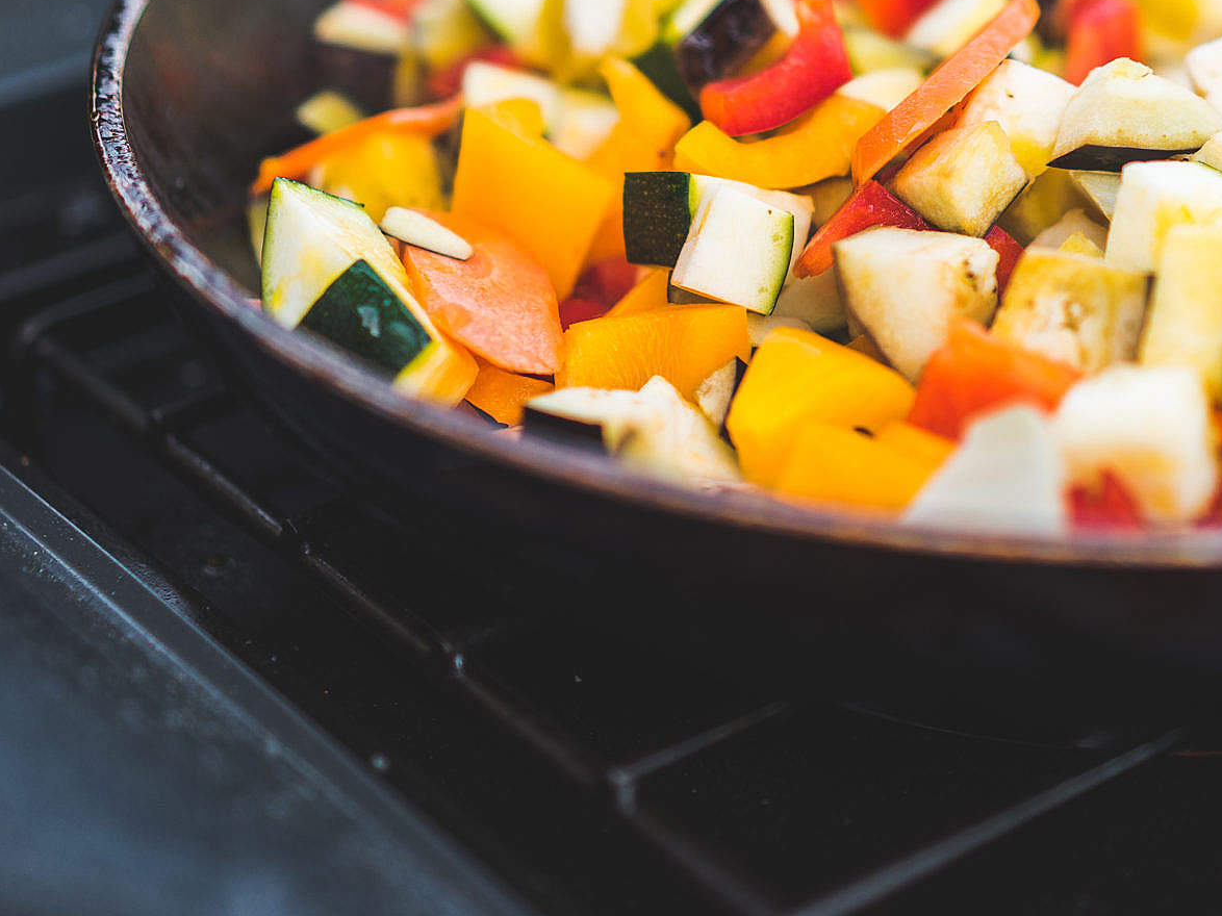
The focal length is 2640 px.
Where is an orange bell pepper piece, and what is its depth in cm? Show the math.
Pixel: (783, 147)
Edges: (675, 164), (882, 117)
Size in pixels = sqrt((882 - 675)^2 + (164 - 117)^2) = 212 px
True size: about 2.9 cm
Depth = focal length * true size / size in pixels = 2640 * 2.9 / 212 = 36.1 cm
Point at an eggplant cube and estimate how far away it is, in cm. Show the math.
Pixel: (914, 289)
Edges: (841, 289), (997, 284)
Size in pixels = sqrt((997 - 841)^2 + (289 - 284)^2) = 156 px
True size: about 1.9 cm
Depth = focal length * true size / size in pixels = 2640 * 1.9 / 156 = 32.2 cm
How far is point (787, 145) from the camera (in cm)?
35.9
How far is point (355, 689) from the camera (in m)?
0.328
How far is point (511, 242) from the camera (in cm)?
35.5
